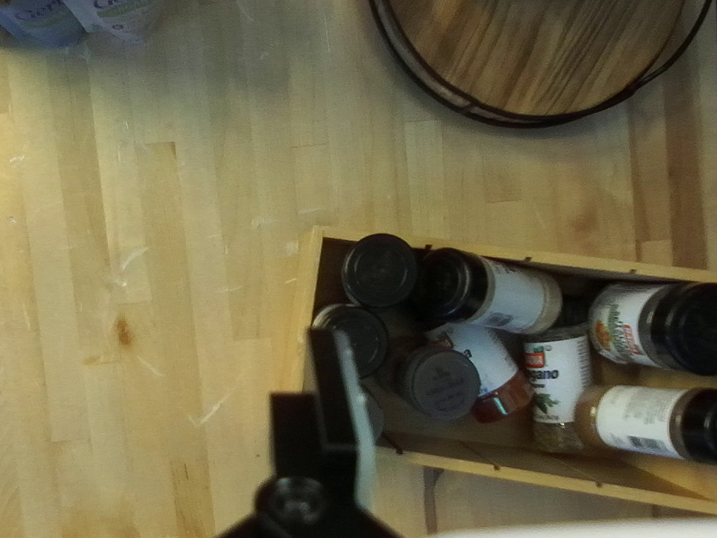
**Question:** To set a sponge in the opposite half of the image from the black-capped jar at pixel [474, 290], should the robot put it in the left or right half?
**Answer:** Left.

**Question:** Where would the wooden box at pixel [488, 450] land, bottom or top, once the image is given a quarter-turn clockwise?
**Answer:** Bottom.

